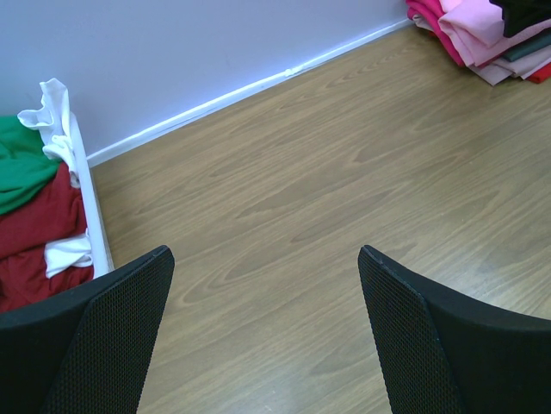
Please report the distance between the lens and the spot at pixel (500, 287).
[A] 36.4 cm
[B] 8.5 cm
[C] 75.4 cm
[D] 17.6 cm
A
What is the Euclidean distance between the white cloth seen at (52, 113) and the basket seen at (90, 216)?
[A] 20.3 cm
[B] 11.0 cm
[C] 37.4 cm
[D] 6.0 cm
A
What is the true 3D distance from the spot at pixel (98, 373) to the spot at pixel (120, 357)?
1.2 cm
What's the camera's distance to the white cloth seen at (52, 113)?
[A] 22.2 cm
[B] 46.7 cm
[C] 207.3 cm
[D] 98.4 cm
B
In this picture, how far from the camera is the basket seen at (90, 216)?
[A] 37.3 cm
[B] 20.4 cm
A
Any idea how far the spot at pixel (494, 138) is from the spot at pixel (46, 270)?
[A] 15.2 cm
[B] 24.3 cm
[C] 62.0 cm
[D] 38.8 cm
C
Tell me if the spot at pixel (494, 138) is nearer to the camera than 30 cm.
[A] No
[B] Yes
A
